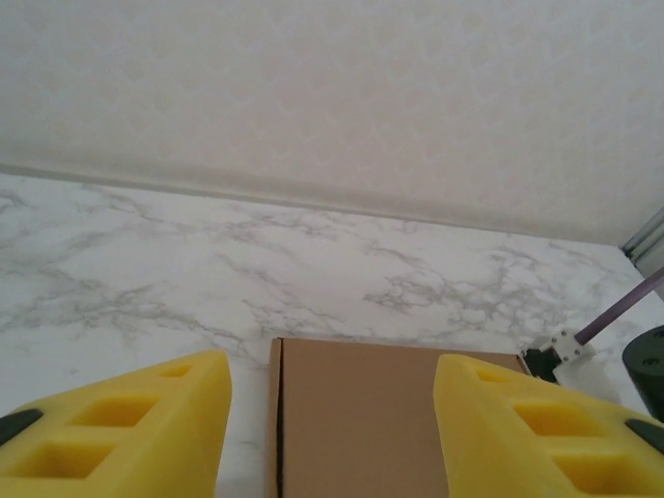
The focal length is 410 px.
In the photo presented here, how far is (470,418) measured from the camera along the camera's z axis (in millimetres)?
73

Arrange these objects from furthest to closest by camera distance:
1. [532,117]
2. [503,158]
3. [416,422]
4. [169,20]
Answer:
[503,158] → [532,117] → [169,20] → [416,422]

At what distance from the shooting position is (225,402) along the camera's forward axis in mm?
93

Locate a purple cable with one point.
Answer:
[619, 307]

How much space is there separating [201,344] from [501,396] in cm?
40.3

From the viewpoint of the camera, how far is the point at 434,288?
1.889 ft

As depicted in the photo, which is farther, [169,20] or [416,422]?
[169,20]

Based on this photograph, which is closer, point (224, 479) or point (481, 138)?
point (224, 479)

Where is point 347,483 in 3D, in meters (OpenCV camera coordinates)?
(0.013, 0.193, 0.329)

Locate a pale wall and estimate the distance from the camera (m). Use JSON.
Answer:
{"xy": [332, 93], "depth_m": 0.530}

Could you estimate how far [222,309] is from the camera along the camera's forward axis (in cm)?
46.7

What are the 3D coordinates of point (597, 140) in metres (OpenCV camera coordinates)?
(0.414, -0.166, 0.624)

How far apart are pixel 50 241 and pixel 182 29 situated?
0.29m

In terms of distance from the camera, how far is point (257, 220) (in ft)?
1.92

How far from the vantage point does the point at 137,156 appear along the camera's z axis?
1.880 ft

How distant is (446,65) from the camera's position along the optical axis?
20.28 inches

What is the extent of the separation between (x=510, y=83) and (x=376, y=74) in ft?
0.61

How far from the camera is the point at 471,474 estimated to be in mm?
73

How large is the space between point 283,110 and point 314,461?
1.371 ft
